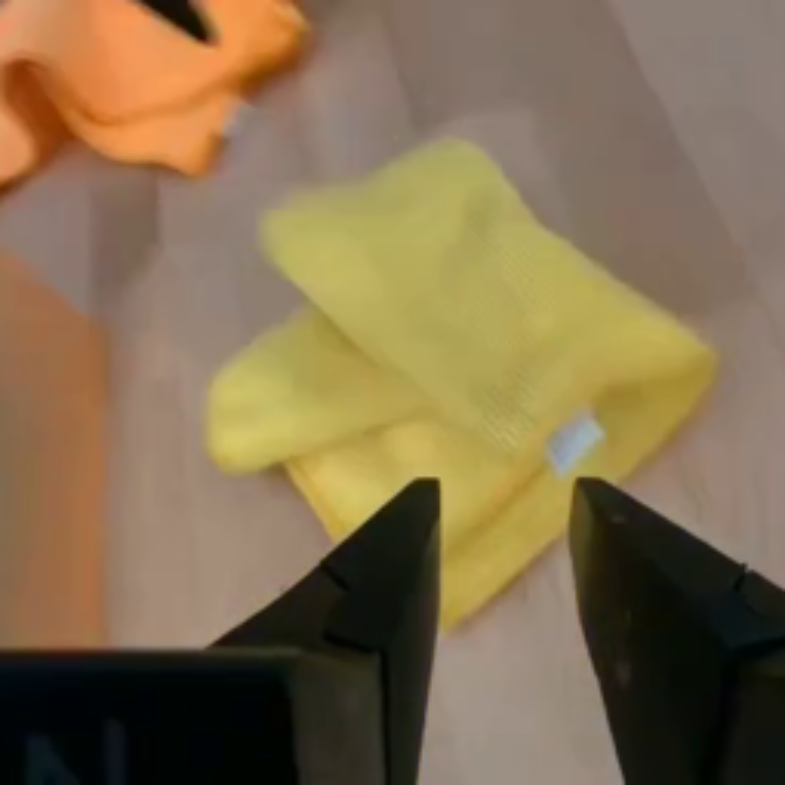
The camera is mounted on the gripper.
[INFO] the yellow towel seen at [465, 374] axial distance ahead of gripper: 4.3 in
